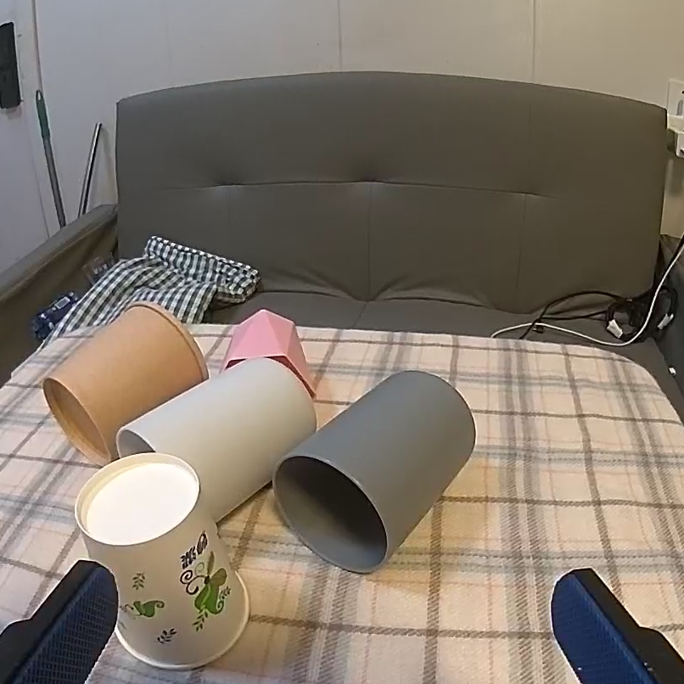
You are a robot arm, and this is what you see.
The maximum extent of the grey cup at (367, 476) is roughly 12 cm.
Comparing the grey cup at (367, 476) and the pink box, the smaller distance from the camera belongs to the grey cup.
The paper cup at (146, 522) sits 18 cm from the camera.
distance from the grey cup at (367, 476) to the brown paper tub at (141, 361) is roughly 17 cm
